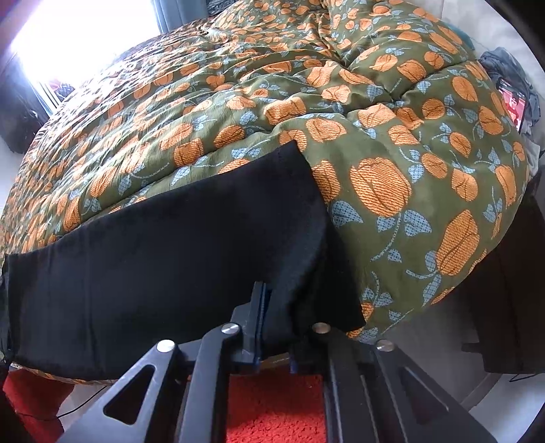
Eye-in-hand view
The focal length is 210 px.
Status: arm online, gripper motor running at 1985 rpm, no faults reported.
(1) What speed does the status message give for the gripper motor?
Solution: 1985 rpm
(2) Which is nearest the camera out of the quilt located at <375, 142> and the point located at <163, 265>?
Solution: The point located at <163, 265>.
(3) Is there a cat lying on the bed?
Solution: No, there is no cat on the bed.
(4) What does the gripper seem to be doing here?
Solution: It seems to be handling or folding a piece of black fabric on a bed.
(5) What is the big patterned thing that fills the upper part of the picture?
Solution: It is a green bed cover with an orange and blue plant pattern.
